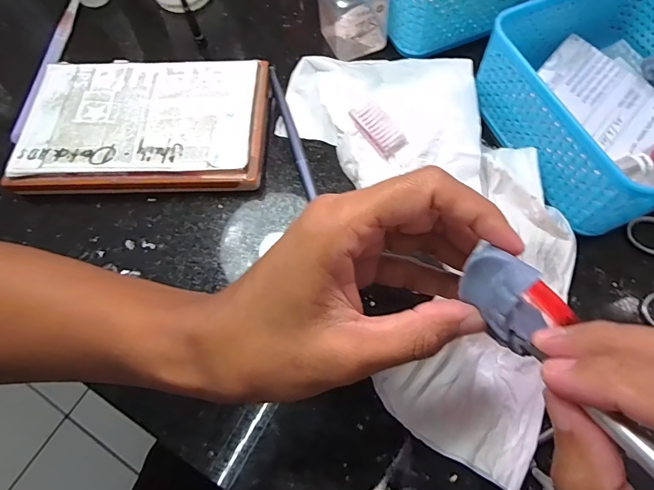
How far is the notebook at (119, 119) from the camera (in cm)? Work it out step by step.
Edges: (22, 129), (267, 125)
Real size ≈ 16.1 cm
Size in pixels = √((267 − 22)² + (129 − 125)²) = 245 px
Focal length ≈ 410 px
Depth = focal length × real size ÷ size in pixels = 410 × 16.1 ÷ 245 = 26.9 cm
